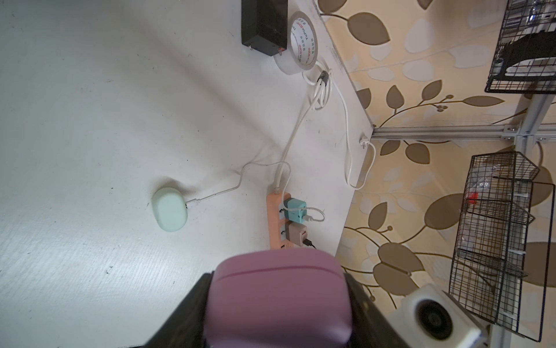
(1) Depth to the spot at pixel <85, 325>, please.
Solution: About 24.1 cm.
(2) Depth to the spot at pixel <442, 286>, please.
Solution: About 56.3 cm.
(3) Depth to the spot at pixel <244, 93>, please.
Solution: About 36.0 cm.
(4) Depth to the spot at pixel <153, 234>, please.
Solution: About 28.2 cm.
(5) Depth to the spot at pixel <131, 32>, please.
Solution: About 23.9 cm.
